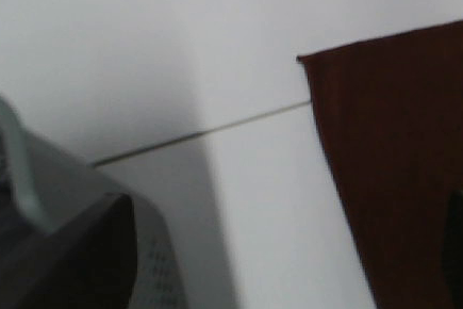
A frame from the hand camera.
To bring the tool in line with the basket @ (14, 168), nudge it left.
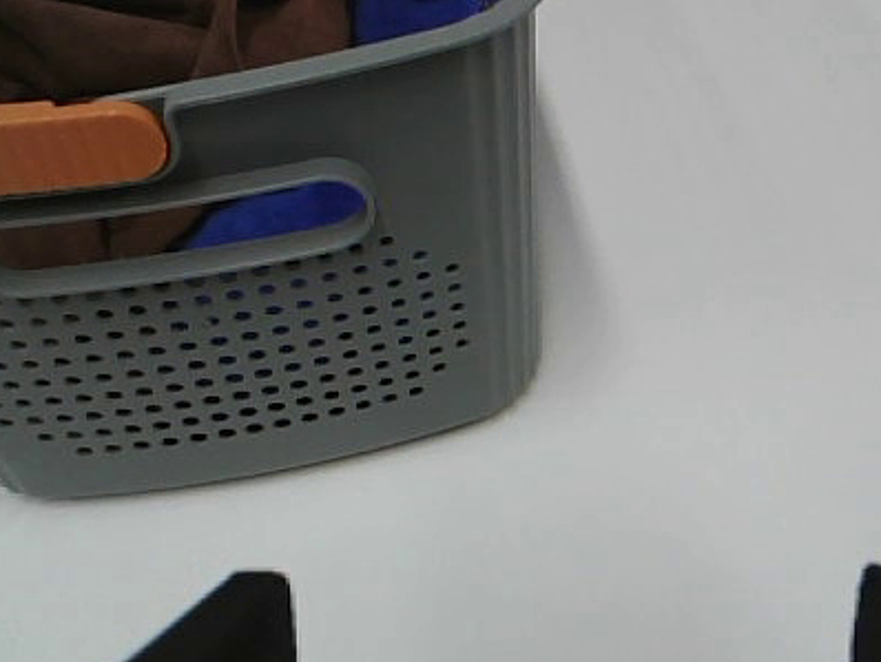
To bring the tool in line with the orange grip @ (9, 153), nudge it left.
